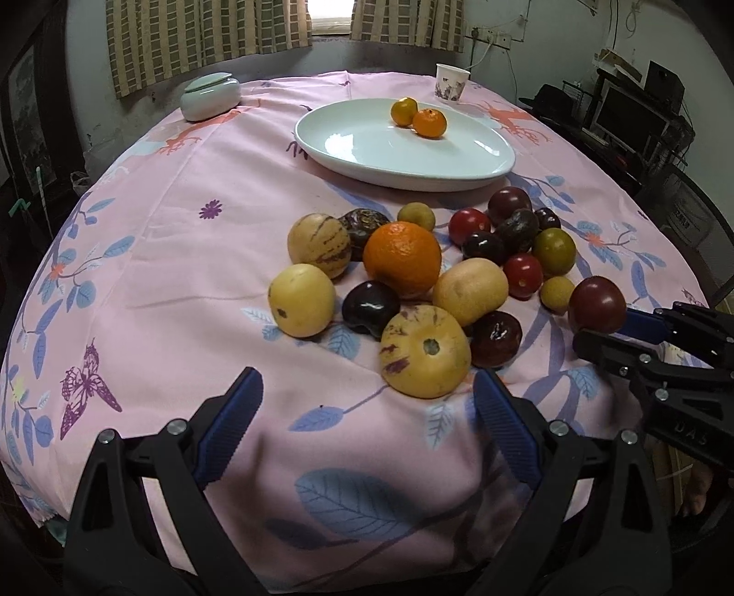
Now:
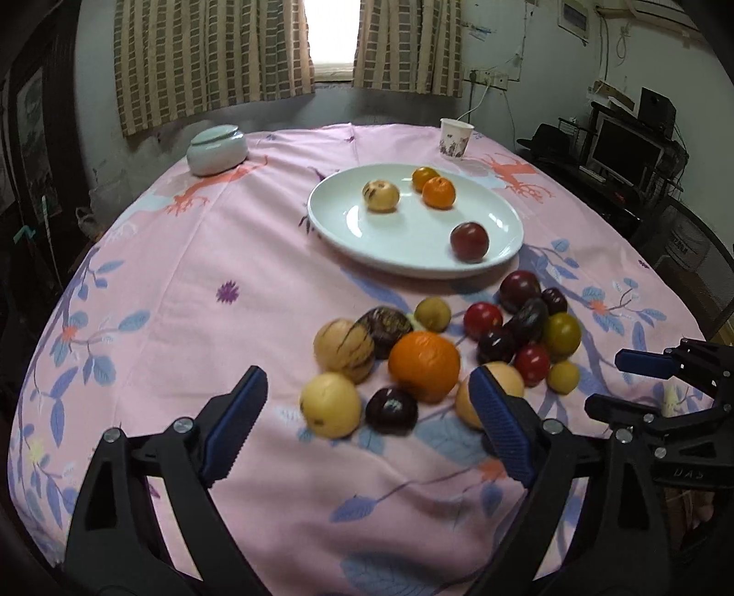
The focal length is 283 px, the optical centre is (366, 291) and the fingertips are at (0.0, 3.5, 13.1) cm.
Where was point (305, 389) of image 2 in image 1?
[274, 280]
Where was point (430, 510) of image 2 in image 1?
[407, 422]
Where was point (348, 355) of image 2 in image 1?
[322, 244]
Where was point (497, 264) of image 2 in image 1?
[485, 180]
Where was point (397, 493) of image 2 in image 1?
[370, 402]
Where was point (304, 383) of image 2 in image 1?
[275, 277]
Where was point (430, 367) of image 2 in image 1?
[406, 252]
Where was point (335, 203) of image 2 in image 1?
[323, 128]
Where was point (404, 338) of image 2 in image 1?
[381, 227]
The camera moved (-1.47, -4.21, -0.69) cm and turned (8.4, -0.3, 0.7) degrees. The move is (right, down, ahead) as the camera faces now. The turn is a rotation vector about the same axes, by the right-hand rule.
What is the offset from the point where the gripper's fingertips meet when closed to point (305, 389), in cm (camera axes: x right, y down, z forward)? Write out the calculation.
In image 1: (274, 280)
Lens distortion: too large to triangulate
Depth ≈ 15.2 cm
Right of the camera ≈ -3.5 cm
Down from the camera ≈ 5.7 cm
Offset = (right, down, depth) − fingertips = (-3.5, 5.7, 15.2) − (0.0, 3.5, 13.1) = (-3.5, 2.2, 2.1) cm
Between the fingers? no
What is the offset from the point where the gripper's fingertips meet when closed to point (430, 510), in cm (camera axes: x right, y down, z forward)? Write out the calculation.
In image 1: (407, 422)
Lens distortion: too large to triangulate
Depth ≈ 11.6 cm
Right of the camera ≈ 3.5 cm
Down from the camera ≈ 11.9 cm
Offset = (right, down, depth) − fingertips = (3.5, 11.9, 11.6) − (0.0, 3.5, 13.1) = (3.5, 8.4, -1.5) cm
Between the fingers? no
